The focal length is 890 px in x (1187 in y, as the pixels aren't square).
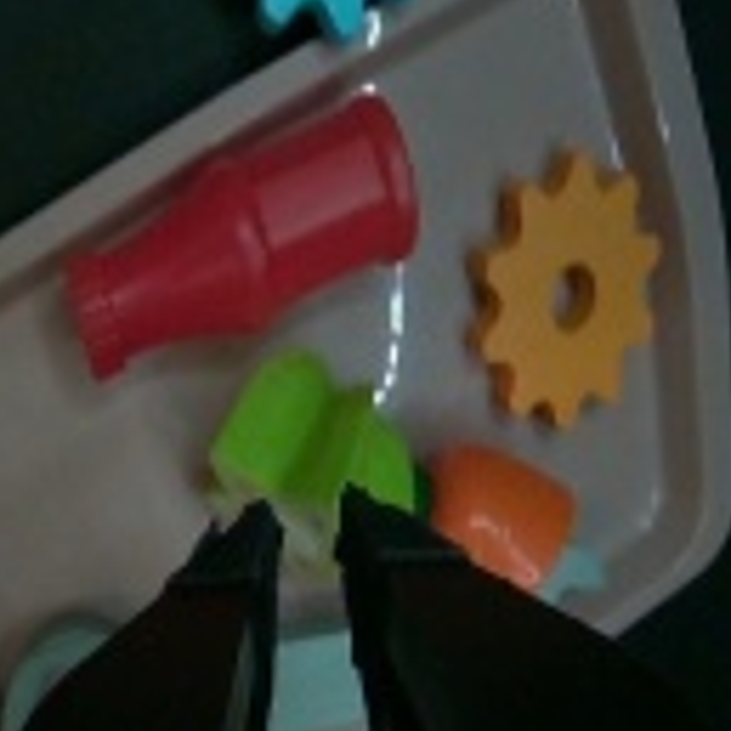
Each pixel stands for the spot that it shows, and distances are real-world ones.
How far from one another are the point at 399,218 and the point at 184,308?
0.050m

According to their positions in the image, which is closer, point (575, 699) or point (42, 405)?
point (575, 699)

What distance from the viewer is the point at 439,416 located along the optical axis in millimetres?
242

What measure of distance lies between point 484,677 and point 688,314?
7.17 inches

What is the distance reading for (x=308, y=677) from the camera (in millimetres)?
221

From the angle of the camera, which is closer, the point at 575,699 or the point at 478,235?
the point at 575,699

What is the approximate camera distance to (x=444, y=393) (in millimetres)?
242

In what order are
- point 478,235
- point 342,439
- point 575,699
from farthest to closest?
point 478,235 → point 342,439 → point 575,699

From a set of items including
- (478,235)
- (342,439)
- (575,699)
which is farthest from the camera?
(478,235)

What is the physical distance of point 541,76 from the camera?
0.239 m

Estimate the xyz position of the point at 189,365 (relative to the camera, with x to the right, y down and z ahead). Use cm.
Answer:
(-4.3, 0.0, 21.6)

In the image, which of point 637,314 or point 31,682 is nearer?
point 31,682

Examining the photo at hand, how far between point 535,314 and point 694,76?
7.1 cm

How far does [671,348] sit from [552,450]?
1.53 inches

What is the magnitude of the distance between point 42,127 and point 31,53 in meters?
0.012

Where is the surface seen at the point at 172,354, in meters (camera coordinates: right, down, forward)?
(-0.047, -0.002, 0.214)

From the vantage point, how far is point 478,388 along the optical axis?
245 millimetres

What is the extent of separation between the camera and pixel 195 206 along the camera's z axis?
188 mm

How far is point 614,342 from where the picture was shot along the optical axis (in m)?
0.246

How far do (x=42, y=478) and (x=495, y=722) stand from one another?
0.153m

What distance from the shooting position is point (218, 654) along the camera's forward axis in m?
0.094

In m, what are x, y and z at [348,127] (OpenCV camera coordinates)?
(-0.004, -0.038, 0.196)

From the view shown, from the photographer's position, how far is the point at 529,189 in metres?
0.233
